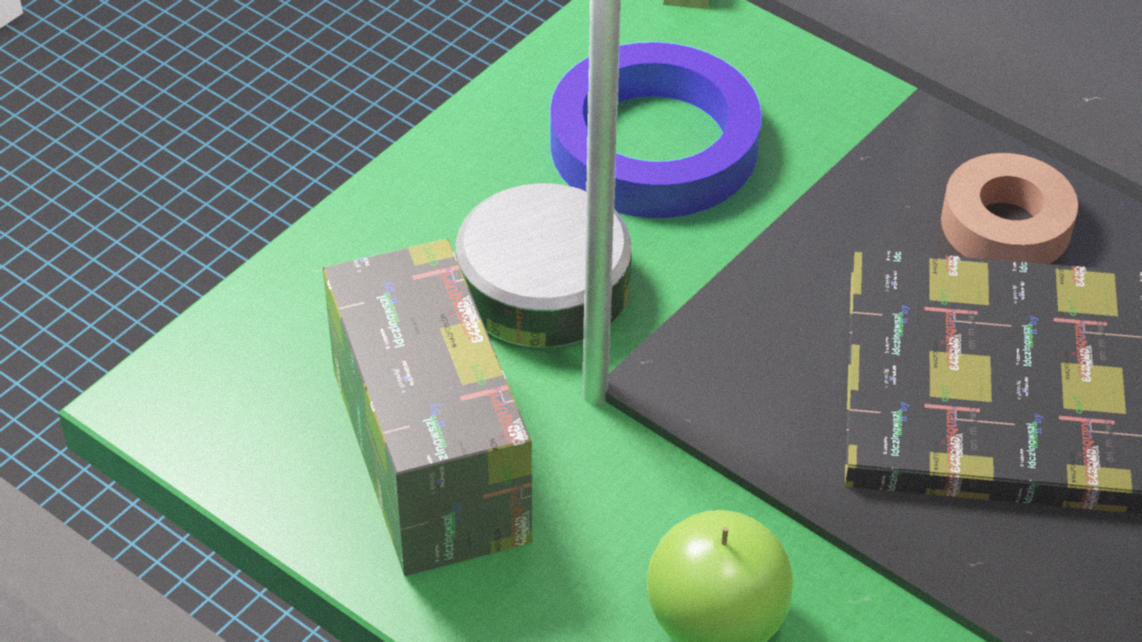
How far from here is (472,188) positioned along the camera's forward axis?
1.118 meters

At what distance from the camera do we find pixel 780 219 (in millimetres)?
1094

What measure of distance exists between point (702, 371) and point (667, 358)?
0.018 m

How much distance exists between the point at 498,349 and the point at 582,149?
125mm

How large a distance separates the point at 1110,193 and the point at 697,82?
0.221 meters

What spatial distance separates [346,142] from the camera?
231.4 cm

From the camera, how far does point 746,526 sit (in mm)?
905

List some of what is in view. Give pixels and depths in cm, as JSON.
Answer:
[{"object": "box", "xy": [429, 407], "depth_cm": 92.3}, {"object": "can", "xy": [535, 264], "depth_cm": 103.3}]

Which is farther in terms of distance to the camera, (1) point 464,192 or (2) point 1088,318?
(1) point 464,192

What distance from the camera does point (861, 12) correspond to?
0.781 m

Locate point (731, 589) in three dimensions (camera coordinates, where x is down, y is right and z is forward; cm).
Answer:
(11.0, 6.5, 88.7)

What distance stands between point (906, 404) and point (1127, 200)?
0.654 ft

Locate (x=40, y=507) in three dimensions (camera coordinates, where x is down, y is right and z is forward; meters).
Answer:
(0.042, -0.120, 0.490)

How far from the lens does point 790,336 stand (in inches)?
40.99

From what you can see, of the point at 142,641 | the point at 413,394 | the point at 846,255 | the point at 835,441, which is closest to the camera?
the point at 142,641

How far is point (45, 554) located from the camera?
482mm

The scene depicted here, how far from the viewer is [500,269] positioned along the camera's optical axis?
1031 mm

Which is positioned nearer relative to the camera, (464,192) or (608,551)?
(608,551)
